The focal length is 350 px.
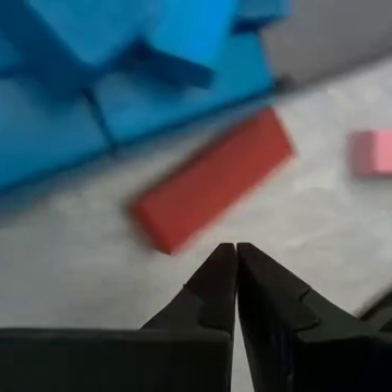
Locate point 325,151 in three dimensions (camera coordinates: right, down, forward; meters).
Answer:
(0.071, -0.024, 0.194)

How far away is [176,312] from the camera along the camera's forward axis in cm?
6.4

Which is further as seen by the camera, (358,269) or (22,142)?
(358,269)

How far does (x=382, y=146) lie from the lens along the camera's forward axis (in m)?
0.194

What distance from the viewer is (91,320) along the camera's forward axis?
0.131 metres

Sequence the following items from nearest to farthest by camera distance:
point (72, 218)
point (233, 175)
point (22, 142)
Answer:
point (22, 142), point (72, 218), point (233, 175)

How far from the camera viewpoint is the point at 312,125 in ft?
0.622

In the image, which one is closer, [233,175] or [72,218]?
[72,218]

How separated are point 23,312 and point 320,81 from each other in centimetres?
17.9

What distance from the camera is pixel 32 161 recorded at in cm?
10.5

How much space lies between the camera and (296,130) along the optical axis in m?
0.184

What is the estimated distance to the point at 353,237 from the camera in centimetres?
20.6

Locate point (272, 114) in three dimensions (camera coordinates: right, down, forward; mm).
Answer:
(34, -36, 158)

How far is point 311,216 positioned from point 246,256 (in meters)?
0.108

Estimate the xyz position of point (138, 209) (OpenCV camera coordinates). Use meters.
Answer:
(-0.021, 0.005, 0.131)

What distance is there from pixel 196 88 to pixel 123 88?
0.092 feet

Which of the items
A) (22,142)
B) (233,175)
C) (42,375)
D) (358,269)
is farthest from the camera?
(358,269)

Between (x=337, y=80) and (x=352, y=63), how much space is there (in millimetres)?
17

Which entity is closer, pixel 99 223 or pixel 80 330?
pixel 80 330

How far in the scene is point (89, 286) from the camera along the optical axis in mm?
131

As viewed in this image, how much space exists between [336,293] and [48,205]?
159 millimetres

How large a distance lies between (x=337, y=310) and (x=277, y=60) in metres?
0.144

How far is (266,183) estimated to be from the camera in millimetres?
173
